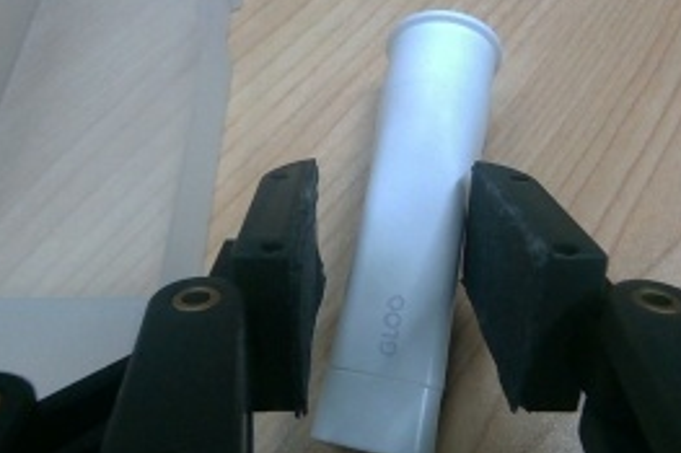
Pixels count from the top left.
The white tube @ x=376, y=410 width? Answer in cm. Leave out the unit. 1.9
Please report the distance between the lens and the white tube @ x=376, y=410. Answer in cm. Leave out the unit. 9.1
